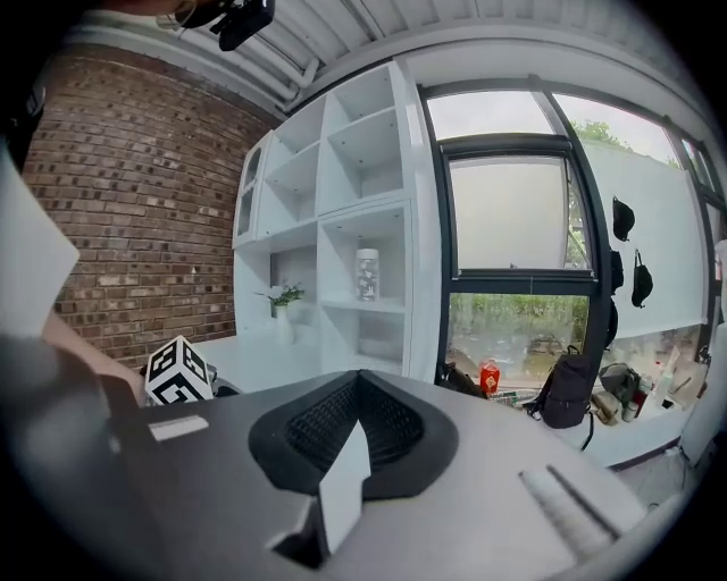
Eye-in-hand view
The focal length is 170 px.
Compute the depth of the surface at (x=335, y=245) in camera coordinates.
roughly 54.9 centimeters
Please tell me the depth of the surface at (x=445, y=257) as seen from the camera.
roughly 83.8 centimeters
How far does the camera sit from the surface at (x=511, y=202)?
roughly 75.9 centimeters
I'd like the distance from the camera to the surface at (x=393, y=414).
roughly 7.4 centimeters
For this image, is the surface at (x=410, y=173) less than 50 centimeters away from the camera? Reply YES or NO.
YES
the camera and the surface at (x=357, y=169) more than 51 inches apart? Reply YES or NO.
NO
